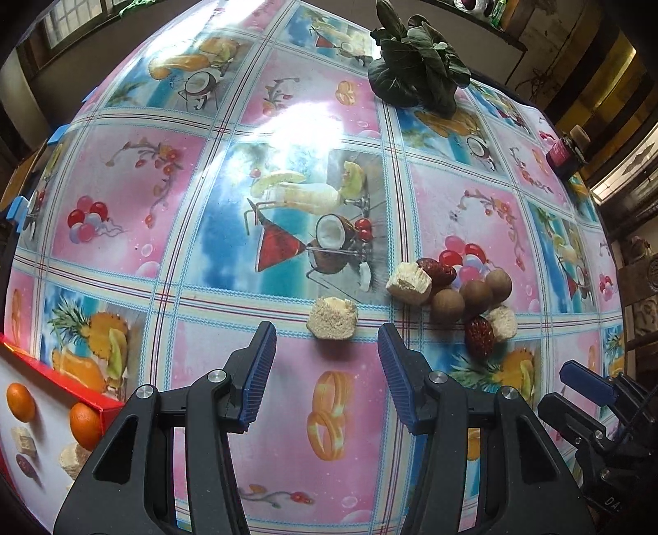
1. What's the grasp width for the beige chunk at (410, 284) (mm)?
24 millimeters
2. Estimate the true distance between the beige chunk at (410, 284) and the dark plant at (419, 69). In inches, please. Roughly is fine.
9 inches
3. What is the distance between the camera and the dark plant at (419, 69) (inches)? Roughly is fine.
8 inches
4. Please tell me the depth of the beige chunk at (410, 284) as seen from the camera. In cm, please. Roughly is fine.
13 centimeters
